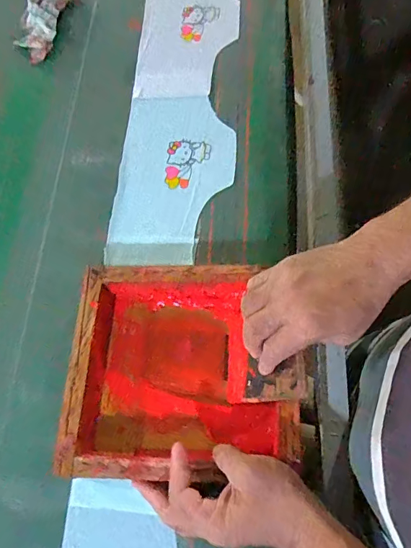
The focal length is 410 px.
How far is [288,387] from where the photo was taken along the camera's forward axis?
398 mm

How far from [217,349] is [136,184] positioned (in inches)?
10.43

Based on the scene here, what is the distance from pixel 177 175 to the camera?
60.0 centimetres

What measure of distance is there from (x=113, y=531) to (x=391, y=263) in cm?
39.4

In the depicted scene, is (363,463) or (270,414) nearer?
(363,463)

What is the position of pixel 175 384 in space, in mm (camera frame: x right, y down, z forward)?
(-36, 133, 493)

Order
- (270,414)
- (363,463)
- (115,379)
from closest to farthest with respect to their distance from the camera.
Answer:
(363,463) < (270,414) < (115,379)

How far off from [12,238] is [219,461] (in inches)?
16.80

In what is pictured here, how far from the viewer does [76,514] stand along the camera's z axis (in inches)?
17.46

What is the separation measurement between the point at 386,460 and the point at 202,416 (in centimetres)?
20.7

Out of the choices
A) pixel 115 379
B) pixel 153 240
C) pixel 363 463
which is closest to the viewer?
pixel 363 463

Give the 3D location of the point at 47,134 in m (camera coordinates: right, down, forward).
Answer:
(-0.250, -0.222, 0.661)

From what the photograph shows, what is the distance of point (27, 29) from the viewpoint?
0.714m

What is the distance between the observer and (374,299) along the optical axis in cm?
36.0

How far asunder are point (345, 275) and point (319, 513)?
0.208m

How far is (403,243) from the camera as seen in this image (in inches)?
13.88

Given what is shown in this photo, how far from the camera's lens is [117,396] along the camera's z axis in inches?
19.06

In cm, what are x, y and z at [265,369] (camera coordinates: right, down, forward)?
(6.0, 9.5, 41.0)

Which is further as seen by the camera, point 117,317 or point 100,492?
point 117,317

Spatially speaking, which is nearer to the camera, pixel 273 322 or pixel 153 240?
pixel 273 322

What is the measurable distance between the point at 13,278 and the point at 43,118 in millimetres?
279

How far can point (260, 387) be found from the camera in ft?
1.414

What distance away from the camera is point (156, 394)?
0.488 meters
